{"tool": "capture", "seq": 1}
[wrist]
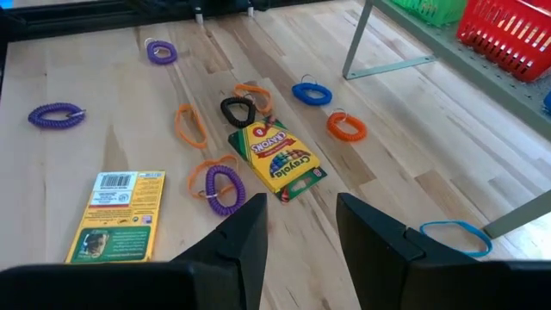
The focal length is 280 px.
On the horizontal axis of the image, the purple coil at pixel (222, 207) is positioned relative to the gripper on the left.
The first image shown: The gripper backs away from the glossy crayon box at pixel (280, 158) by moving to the right.
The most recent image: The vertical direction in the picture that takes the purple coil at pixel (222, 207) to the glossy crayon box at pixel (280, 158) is up.
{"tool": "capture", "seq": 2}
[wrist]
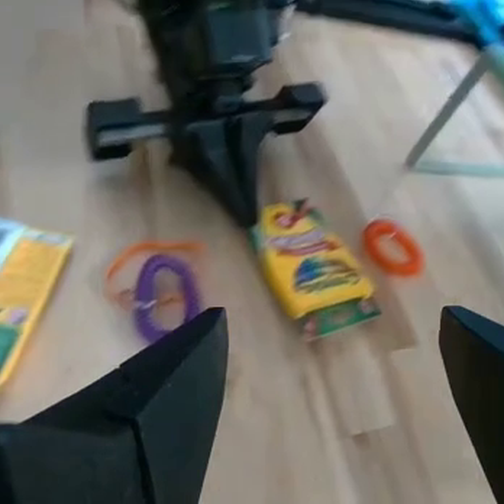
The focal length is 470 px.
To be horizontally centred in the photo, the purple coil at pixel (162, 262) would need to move right.
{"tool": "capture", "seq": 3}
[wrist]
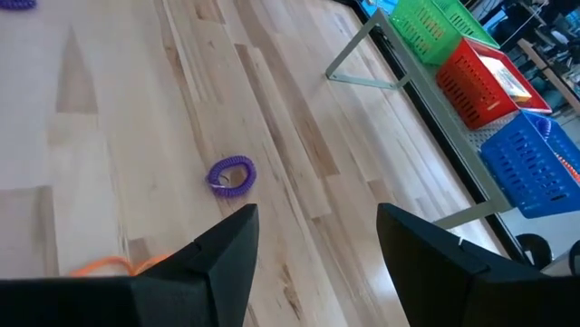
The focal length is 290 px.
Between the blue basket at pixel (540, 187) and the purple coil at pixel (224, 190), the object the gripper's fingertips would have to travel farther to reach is the blue basket.
